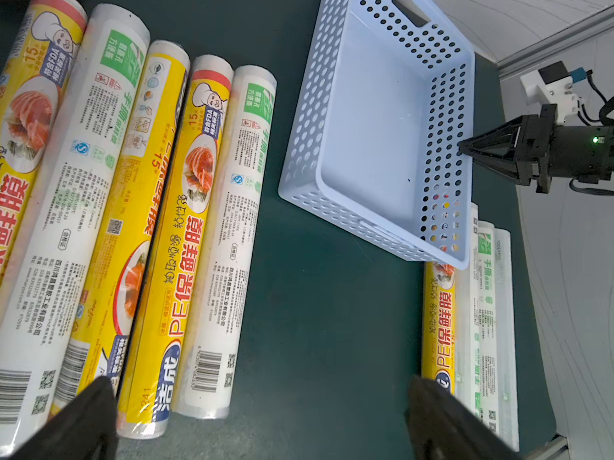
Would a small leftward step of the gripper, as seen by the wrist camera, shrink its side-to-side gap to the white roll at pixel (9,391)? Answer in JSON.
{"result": "yes"}
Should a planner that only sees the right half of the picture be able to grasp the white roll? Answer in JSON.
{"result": "no"}
